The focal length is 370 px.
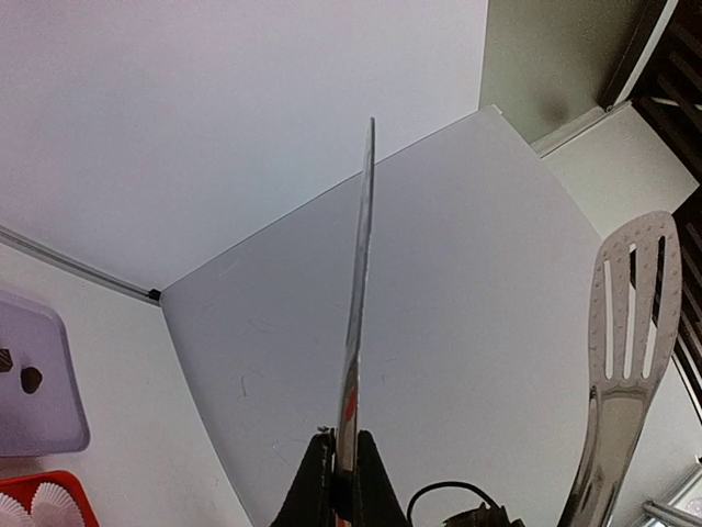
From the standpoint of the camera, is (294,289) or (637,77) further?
(637,77)

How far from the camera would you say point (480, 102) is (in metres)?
0.899

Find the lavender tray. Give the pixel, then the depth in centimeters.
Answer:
(49,422), 34.3 centimeters

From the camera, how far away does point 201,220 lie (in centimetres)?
71.9

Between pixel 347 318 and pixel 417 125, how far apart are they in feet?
1.518

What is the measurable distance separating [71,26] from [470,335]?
0.812m

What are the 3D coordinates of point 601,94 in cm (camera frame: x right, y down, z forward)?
(114.7, -71.3, 125.6)

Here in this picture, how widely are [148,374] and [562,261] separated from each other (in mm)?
877

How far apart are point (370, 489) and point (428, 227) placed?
0.760m

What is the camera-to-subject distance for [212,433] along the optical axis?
2.296ft

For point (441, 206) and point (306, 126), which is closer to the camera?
point (306, 126)

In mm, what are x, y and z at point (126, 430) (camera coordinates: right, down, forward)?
(-336, 273, 478)

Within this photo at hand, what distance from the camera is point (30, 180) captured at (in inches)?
15.99

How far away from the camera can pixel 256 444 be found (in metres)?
0.709

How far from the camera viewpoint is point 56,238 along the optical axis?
0.525m

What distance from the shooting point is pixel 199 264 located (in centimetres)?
85.1

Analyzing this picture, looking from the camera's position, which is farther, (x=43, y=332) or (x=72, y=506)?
(x=43, y=332)

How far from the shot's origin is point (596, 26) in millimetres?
854
